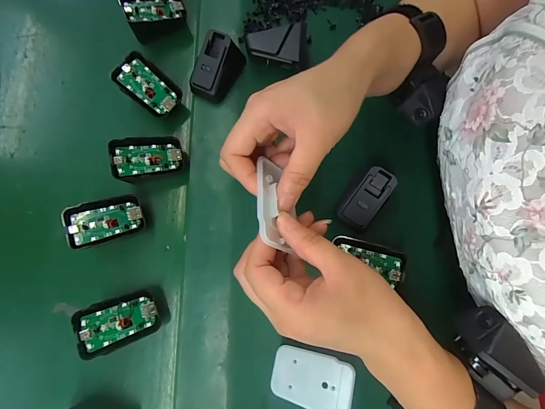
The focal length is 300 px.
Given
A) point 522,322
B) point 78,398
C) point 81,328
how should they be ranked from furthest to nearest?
point 78,398 → point 81,328 → point 522,322

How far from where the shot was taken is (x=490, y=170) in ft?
0.593

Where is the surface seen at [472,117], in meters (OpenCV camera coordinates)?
(0.131, -0.057, 0.197)

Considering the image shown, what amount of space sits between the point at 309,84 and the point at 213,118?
17.3cm

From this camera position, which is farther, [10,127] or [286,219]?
[10,127]

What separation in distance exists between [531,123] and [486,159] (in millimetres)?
28

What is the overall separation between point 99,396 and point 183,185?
0.225m

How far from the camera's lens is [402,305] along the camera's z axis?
0.598ft

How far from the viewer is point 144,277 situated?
319 millimetres

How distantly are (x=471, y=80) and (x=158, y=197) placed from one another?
0.304m

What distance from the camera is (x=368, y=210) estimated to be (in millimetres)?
300

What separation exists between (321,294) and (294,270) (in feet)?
0.155

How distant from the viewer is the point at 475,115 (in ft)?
0.636

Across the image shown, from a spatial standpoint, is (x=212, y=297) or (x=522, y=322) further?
(x=212, y=297)

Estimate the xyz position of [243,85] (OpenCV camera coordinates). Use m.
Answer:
(-0.034, -0.141, 0.356)

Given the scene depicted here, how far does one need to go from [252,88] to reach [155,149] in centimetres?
13.4

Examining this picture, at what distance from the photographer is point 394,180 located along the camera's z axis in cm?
29.2

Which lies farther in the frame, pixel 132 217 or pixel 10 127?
pixel 10 127

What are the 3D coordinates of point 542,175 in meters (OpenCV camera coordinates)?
(0.151, -0.016, 0.168)

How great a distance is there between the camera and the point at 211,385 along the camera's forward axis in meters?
0.283

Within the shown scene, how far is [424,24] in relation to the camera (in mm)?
240

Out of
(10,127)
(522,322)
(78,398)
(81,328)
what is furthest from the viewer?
(10,127)

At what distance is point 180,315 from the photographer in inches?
11.85
